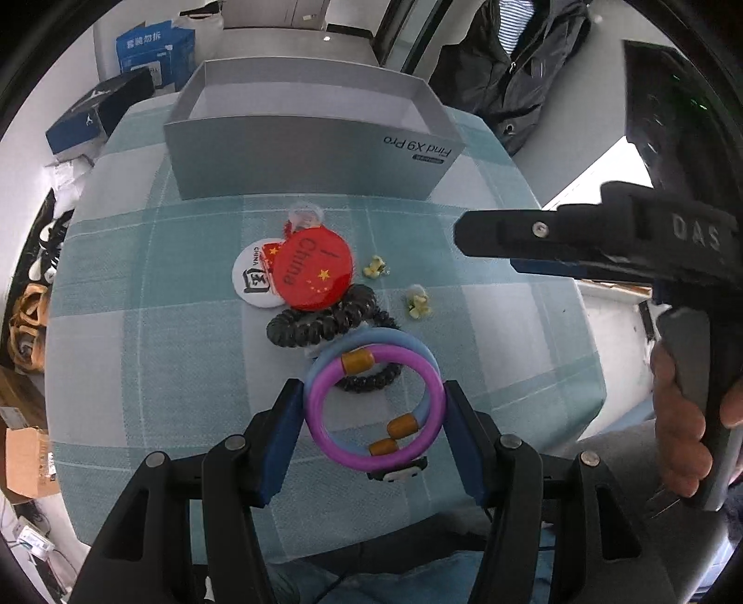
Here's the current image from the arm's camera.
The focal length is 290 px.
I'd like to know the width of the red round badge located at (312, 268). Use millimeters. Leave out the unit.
41
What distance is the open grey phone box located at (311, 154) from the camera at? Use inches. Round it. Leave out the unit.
6
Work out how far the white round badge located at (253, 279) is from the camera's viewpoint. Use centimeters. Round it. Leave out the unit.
14
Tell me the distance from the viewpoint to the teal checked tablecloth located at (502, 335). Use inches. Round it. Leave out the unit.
7
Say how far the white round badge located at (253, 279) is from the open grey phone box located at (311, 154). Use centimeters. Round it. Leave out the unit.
8
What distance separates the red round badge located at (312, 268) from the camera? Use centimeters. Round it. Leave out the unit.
14
